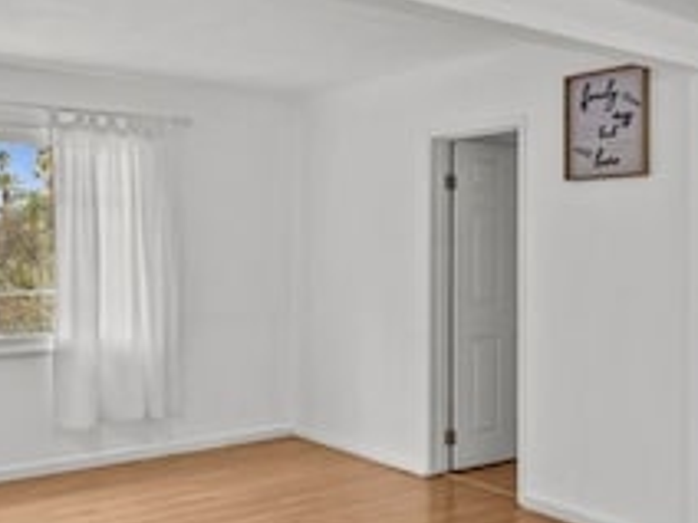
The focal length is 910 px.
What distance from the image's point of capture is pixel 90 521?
16.5ft

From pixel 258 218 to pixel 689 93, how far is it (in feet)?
12.1

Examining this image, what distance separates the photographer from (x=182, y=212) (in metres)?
6.46

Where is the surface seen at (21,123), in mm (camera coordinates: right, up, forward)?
(-1821, 824, 6030)

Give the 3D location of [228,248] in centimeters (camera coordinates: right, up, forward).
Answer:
(-74, 10, 665)

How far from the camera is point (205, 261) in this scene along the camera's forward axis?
657cm

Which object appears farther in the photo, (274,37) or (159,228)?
(159,228)

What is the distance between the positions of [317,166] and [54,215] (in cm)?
164

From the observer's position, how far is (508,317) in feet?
18.8

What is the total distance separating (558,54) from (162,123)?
9.27 feet

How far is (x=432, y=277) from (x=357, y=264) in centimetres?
85

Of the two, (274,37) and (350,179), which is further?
(350,179)

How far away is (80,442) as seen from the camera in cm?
621

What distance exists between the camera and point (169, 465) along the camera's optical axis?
244 inches

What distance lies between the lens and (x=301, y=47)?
5034 mm

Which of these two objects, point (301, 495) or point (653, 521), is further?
point (301, 495)

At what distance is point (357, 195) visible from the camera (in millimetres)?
6130

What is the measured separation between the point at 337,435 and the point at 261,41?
2763 millimetres

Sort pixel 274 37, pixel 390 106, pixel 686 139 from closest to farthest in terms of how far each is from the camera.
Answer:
pixel 686 139, pixel 274 37, pixel 390 106

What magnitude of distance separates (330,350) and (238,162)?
1445mm

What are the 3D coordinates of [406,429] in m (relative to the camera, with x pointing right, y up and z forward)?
(0.39, -1.03, 5.69)

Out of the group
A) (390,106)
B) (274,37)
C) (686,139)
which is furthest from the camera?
(390,106)

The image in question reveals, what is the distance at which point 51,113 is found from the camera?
602 centimetres
